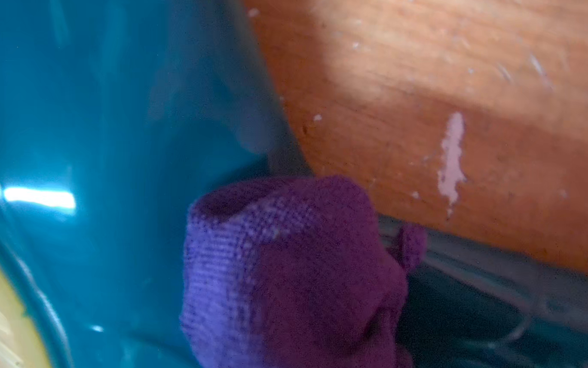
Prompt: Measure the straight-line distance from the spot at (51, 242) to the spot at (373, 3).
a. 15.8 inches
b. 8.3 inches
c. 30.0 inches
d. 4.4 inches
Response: d

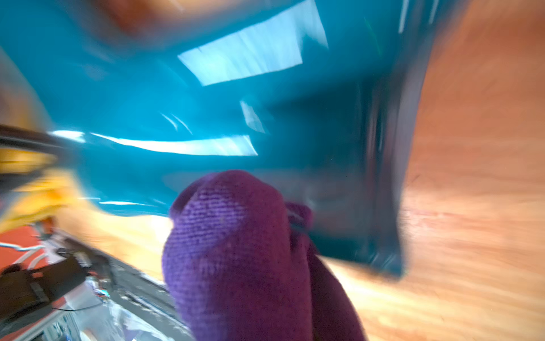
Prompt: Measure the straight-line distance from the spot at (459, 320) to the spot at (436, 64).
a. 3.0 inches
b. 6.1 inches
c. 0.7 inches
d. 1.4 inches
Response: b

